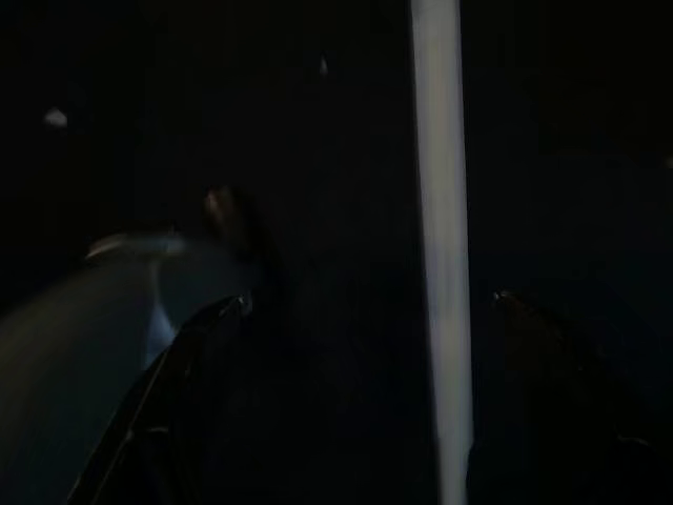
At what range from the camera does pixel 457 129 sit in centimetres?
60.0

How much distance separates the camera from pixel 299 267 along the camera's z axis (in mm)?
575

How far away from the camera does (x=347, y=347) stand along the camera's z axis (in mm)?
636

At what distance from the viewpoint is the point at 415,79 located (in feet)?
1.898

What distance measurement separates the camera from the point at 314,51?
22.67 inches

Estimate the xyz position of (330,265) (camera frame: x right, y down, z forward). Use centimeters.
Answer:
(-0.8, 2.5, 58.4)

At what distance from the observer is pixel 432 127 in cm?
58.2

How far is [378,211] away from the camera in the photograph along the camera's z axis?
585 millimetres

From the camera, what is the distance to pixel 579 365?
0.080m

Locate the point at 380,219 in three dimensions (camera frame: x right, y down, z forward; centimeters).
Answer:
(6.0, -3.8, 58.6)

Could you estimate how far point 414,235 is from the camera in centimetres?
58.5

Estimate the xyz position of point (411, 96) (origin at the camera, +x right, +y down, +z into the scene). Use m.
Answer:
(0.103, -0.207, 0.584)
